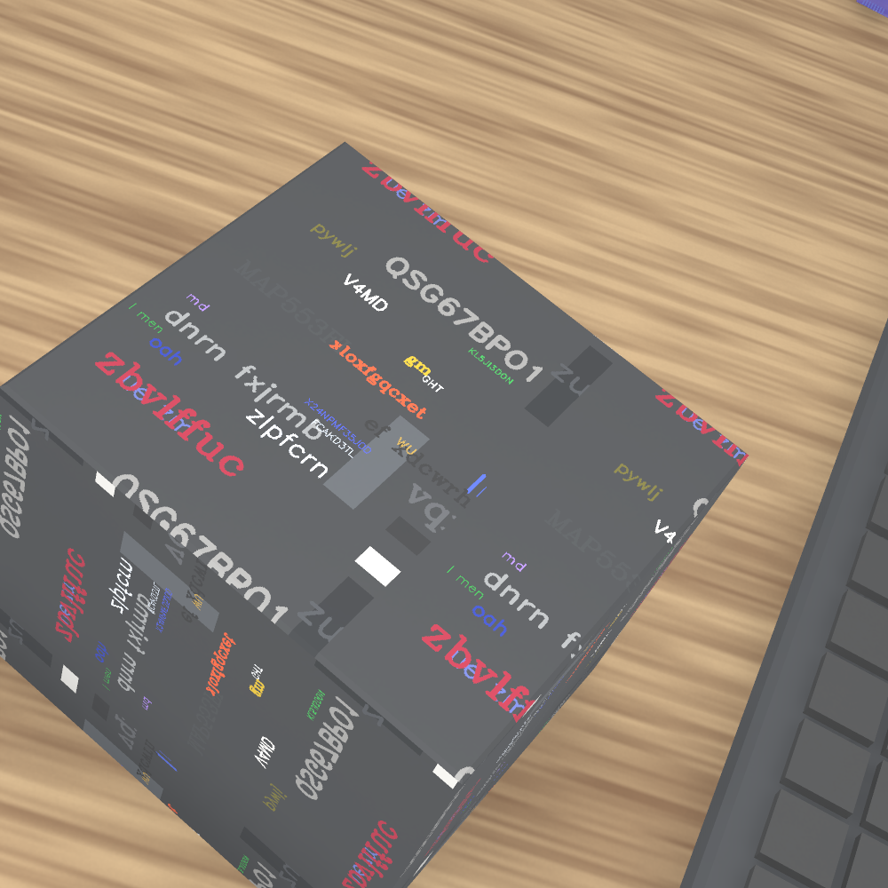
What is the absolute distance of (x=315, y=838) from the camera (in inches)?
11.62

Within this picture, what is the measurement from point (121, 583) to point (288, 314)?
0.055 m

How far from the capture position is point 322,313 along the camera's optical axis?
29.6cm

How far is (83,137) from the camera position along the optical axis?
42.4cm

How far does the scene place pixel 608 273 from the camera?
1.463 feet

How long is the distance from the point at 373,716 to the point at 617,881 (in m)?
0.112

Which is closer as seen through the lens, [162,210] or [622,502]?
[622,502]

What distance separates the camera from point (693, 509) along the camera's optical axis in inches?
11.54

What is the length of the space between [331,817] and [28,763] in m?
0.075

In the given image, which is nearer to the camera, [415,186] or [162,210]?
[162,210]

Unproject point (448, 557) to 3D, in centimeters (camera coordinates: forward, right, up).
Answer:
(27.4, 0.1, -1.9)

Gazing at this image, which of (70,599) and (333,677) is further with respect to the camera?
(70,599)

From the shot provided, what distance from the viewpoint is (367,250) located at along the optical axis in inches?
12.11

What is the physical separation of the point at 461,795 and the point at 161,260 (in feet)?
0.612

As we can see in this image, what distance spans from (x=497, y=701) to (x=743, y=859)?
0.106 meters

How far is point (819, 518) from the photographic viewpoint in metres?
0.408

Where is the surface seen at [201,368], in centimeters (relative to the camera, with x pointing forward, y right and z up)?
(28.2, -4.1, 1.3)

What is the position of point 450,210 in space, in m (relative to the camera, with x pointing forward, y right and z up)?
(0.444, 0.002, 0.062)

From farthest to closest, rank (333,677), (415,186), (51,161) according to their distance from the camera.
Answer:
(415,186) > (51,161) > (333,677)

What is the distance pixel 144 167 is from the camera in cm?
42.4

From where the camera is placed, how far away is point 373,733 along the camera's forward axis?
26.0cm

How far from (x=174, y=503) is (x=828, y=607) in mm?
179

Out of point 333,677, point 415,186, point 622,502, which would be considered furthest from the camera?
point 415,186
